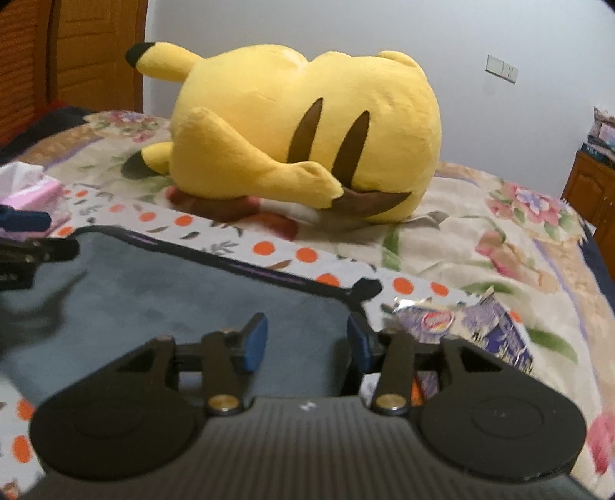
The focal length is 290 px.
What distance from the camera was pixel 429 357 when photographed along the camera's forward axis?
93mm

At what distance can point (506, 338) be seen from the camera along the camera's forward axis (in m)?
0.174

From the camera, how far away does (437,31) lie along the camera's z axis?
0.916 m

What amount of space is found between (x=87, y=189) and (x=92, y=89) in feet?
4.351

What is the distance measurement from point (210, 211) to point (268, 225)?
0.255 ft

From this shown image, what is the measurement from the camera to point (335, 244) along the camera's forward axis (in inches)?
13.55

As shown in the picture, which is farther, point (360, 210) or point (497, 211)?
point (497, 211)

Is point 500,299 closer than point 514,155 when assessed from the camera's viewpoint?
Yes

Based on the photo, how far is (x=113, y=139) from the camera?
1.749 feet

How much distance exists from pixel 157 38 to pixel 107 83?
423mm

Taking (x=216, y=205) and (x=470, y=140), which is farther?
(x=470, y=140)

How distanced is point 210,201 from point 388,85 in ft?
0.872

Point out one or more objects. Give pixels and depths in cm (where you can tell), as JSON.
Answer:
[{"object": "wooden cabinet", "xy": [591, 191]}, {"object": "plush", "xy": [308, 130], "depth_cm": 31.2}, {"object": "crinkly purple snack wrapper", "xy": [473, 327], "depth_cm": 17.7}]

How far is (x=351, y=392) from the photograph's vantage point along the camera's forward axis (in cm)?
14.9

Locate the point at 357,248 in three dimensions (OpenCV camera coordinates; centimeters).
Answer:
(5.9, -0.5, 34.5)

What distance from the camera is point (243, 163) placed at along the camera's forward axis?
0.902ft

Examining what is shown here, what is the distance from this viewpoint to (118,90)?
1181 mm

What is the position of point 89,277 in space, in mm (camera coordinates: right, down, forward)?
(-189, 21, 191)
